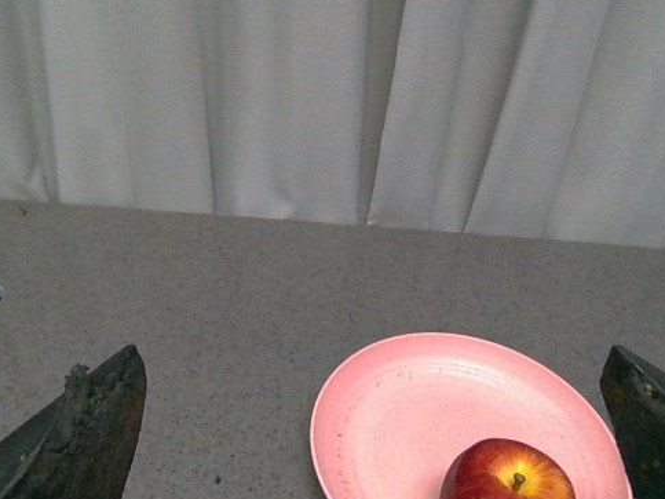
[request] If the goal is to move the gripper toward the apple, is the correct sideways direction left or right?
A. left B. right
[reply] B. right
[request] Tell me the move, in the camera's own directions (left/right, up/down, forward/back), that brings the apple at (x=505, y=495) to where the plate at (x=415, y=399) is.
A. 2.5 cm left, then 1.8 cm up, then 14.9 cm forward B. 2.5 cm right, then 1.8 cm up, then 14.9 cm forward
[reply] A. 2.5 cm left, then 1.8 cm up, then 14.9 cm forward
